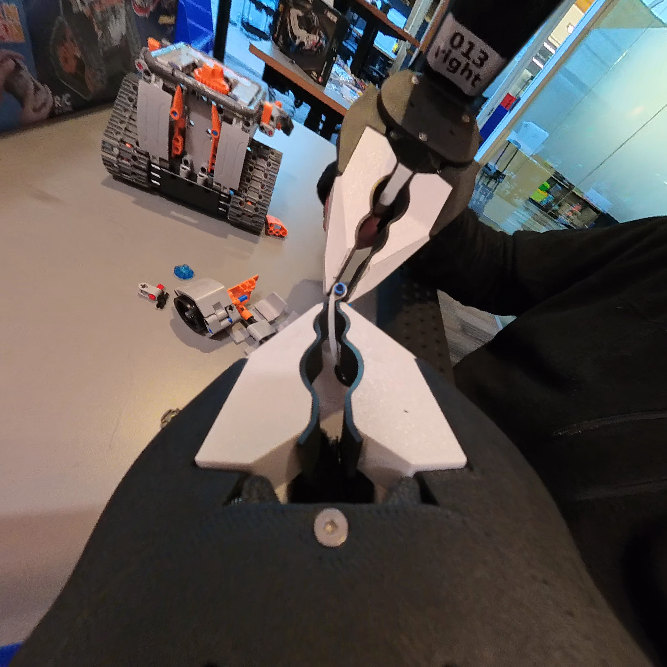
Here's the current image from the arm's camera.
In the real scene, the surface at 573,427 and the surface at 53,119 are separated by 58.1 cm, point to point.
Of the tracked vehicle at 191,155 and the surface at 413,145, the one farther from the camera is the tracked vehicle at 191,155.
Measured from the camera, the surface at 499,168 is 373.6 cm away.
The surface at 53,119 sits 29.5 cm from the camera.
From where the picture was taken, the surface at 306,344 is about 10.2 cm away.
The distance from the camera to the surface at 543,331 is 30.5 cm.
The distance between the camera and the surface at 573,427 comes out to 22.9 cm.
